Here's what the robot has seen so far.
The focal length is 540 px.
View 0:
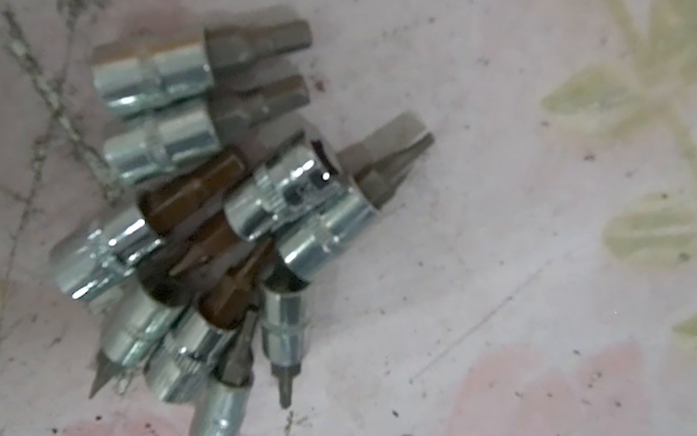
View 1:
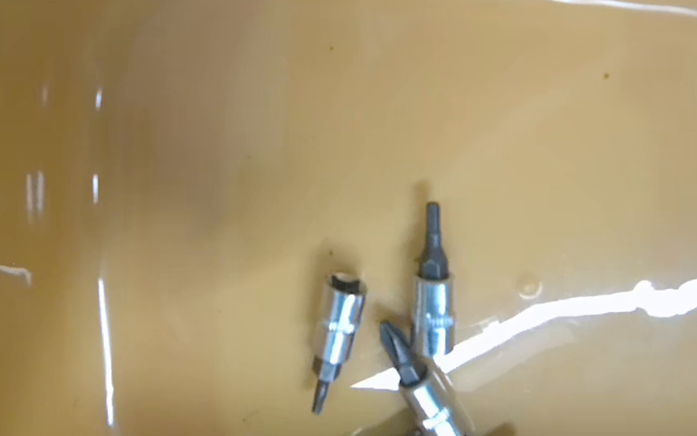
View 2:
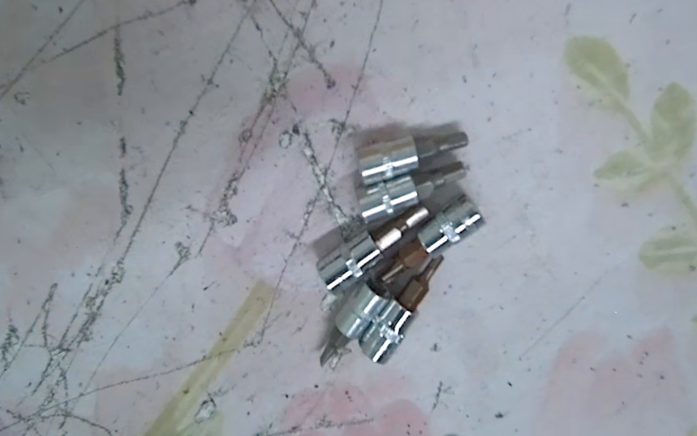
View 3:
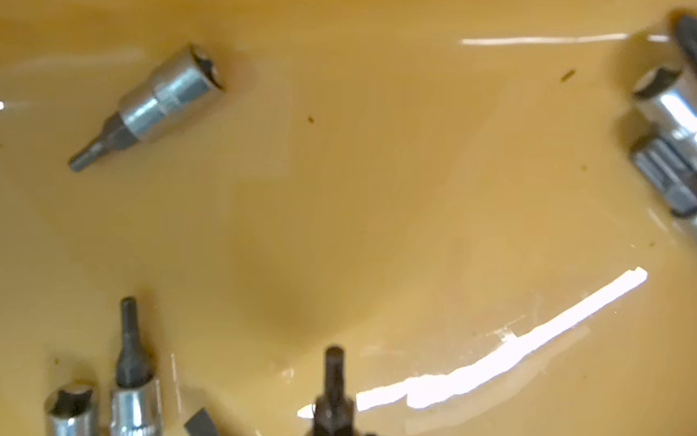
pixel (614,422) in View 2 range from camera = 20.7 cm
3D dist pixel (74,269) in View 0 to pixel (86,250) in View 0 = 0.4 cm
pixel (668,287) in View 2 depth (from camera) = 18.9 cm
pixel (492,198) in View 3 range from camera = 11.0 cm
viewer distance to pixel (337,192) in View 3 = 11.0 cm
